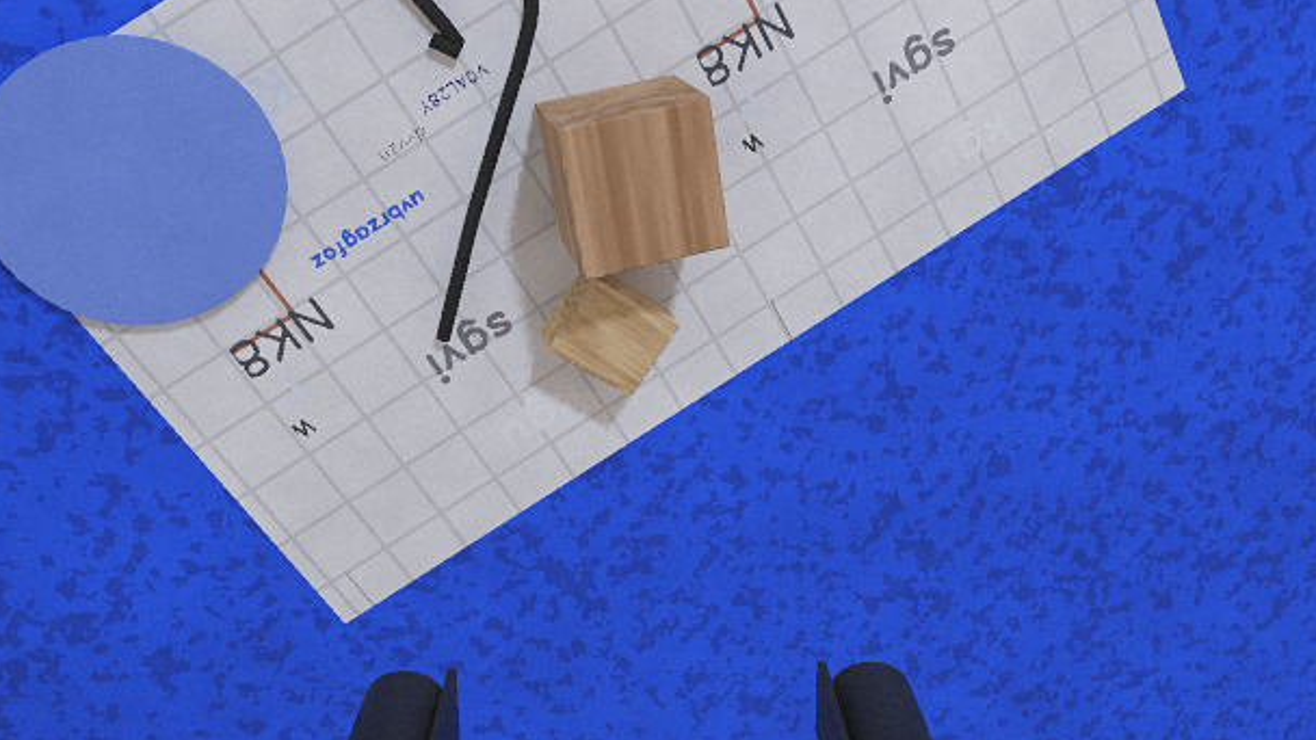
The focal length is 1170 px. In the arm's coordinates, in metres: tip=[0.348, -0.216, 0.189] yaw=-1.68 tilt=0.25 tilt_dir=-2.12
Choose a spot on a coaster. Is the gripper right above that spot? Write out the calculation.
Coaster: pixel (128, 180)
Going straight down, the gripper lands at: (455, 196)
Gap right in the image ≈ -0.099 m
Gap up in the image ≈ 0.015 m
Image right, in the arm's axes = (cos(yaw), sin(yaw)) = (cos(-1.68), sin(-1.68)) = (-0.109, -0.994)
Image up, in the arm's axes = (-sin(yaw), cos(yaw)) = (0.994, -0.109)
Move = gap right * image right + gap up * image up = -0.099 * (-0.109, -0.994) + 0.015 * (0.994, -0.109) = (0.026, 0.097) m
Target = tip + move = (0.348, -0.216) + (0.026, 0.097) = (0.374, -0.119) m
Length of the move = sqrt(0.026^2 + 0.097^2) = 0.100 m
Lined up (within 0.02 m)? 0.100 >= 0.02, so no
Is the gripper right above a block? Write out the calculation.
Block: pixel (635, 174)
Going straight down, the gripper lands at: (455, 196)
Gap right in the image ≈ 0.052 m
Gap up in the image ≈ 0.015 m
Image right, in the arm's axes = (cos(yaw), sin(yaw)) = (cos(-1.68), sin(-1.68)) = (-0.109, -0.994)
Image up, in the arm's axes = (-sin(yaw), cos(yaw)) = (0.994, -0.109)
Move = gap right * image right + gap up * image up = 0.052 * (-0.109, -0.994) + 0.015 * (0.994, -0.109) = (0.009, -0.053) m
Target = tip + move = (0.348, -0.216) + (0.009, -0.053) = (0.357, -0.269) m
Length of the move = sqrt(0.009^2 + (-0.053)^2) = 0.054 m
Lined up (within 0.02 m)? 0.054 >= 0.02, so no
